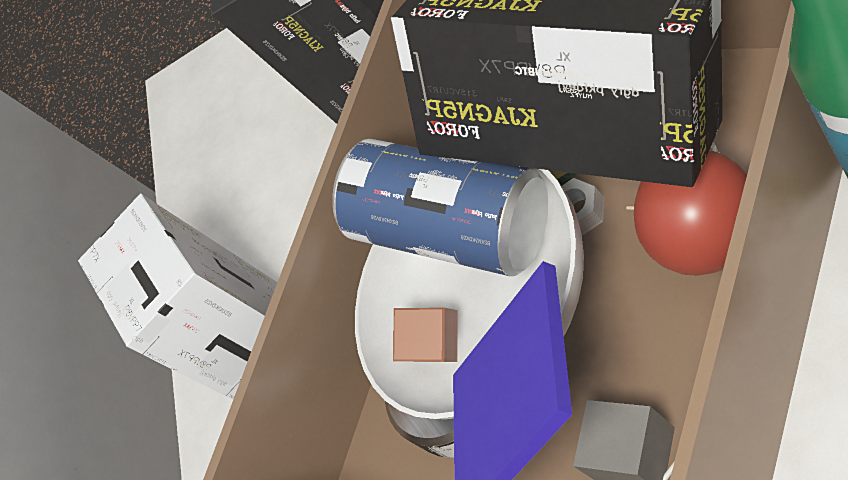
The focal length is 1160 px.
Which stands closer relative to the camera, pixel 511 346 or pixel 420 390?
pixel 511 346

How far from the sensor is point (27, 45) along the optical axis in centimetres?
315.3

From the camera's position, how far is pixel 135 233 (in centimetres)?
76.8

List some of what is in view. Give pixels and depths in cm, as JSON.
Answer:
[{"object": "cube", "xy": [425, 334], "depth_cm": 72.3}, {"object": "can", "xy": [441, 206], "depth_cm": 69.1}]

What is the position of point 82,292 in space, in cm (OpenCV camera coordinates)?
(-31.9, 4.9, 108.7)

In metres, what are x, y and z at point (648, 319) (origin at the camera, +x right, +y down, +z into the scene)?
(0.142, 0.050, 0.735)

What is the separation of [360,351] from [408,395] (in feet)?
0.149

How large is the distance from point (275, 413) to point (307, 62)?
289 mm

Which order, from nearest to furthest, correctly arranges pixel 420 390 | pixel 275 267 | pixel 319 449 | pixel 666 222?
pixel 666 222, pixel 420 390, pixel 319 449, pixel 275 267

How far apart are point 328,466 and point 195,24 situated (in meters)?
2.155

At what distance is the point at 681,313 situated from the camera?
725 mm

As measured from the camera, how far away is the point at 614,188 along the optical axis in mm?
791

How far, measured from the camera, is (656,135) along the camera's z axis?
63.4 cm

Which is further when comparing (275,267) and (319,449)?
(275,267)

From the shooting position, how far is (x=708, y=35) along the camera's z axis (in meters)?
0.626

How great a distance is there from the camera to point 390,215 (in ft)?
2.323

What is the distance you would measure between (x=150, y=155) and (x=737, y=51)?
2.051 m

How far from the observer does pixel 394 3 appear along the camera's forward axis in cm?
81.5
